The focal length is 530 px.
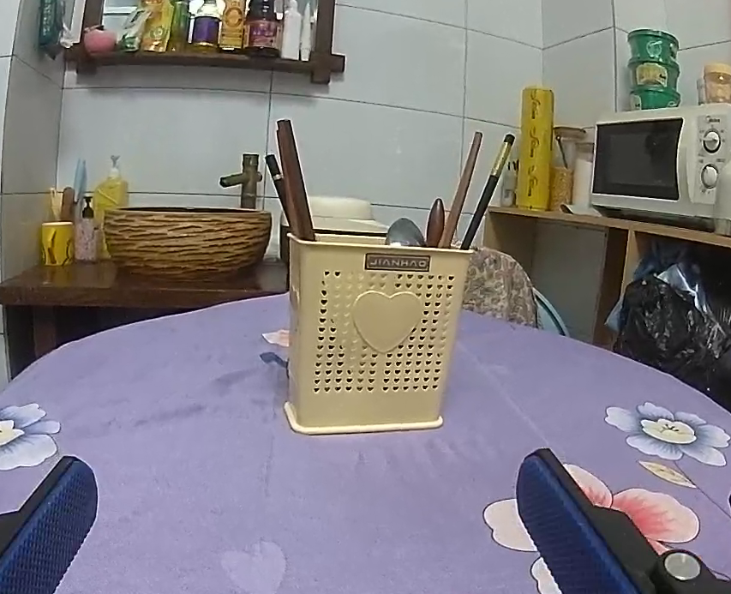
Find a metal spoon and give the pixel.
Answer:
(402,232)

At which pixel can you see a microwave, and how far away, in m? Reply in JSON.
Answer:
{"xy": [664, 165], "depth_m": 1.019}

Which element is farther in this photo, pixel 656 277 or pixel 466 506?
pixel 656 277

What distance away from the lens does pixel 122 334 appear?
597 millimetres

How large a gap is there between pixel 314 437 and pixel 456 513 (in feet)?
0.451

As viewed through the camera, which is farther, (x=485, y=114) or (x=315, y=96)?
(x=485, y=114)

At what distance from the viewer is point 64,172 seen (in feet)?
4.070

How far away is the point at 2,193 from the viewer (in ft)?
2.869

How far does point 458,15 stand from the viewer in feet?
4.855

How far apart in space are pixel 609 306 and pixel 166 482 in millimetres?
1287

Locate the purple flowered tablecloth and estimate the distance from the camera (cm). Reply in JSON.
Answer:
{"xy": [305, 546], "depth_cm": 26.8}

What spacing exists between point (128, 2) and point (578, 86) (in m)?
1.341

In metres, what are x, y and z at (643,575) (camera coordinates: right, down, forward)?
(0.046, 0.043, 0.067)

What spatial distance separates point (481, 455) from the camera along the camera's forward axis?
396 mm

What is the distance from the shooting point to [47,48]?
95.1 centimetres

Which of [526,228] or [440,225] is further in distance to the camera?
[526,228]

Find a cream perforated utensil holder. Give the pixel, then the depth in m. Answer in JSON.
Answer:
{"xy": [374, 333], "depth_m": 0.406}

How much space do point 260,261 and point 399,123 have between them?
648mm

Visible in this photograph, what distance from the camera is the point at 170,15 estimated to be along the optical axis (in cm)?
116.9

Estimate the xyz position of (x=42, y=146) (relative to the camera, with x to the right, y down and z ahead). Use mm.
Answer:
(-794, -386, 1094)

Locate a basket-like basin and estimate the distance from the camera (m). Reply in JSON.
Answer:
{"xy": [184, 242], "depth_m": 0.974}

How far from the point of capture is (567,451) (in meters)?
0.412
